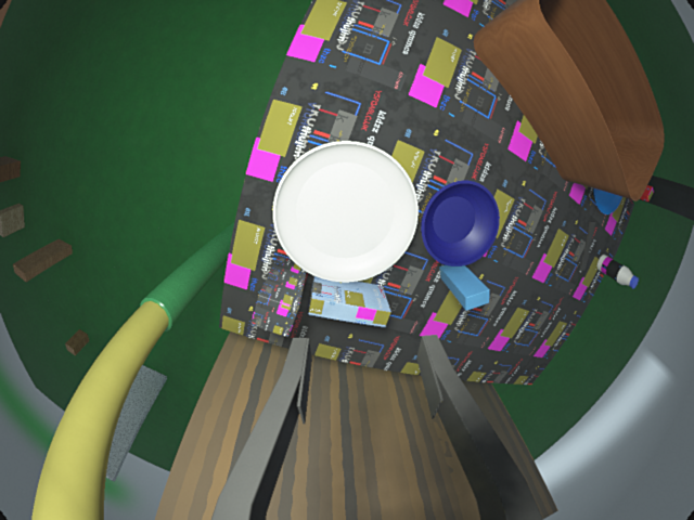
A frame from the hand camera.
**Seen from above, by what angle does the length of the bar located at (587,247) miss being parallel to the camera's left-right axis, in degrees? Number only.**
86

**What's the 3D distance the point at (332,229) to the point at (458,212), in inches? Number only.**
8.7

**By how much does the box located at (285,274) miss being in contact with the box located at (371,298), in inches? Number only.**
0.7

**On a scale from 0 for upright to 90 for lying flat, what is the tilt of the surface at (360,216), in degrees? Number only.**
90

